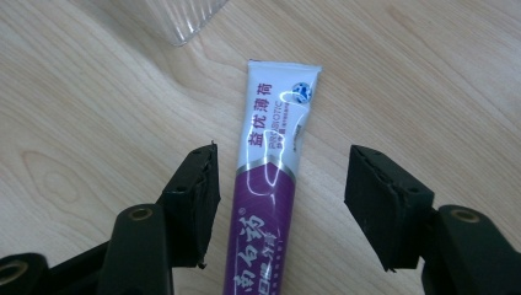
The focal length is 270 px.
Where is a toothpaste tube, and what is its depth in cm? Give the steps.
Location: (280, 81)
Edges: (236, 176), (294, 182)
Size in the image = √((294 - 236)² + (182 - 176)²) = 58 px
True size ≈ 3.3 cm
Depth = focal length · true size / size in the image = 270 · 3.3 / 58 = 15.4 cm
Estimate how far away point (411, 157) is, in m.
0.169
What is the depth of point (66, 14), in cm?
18.1
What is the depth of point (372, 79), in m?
0.176
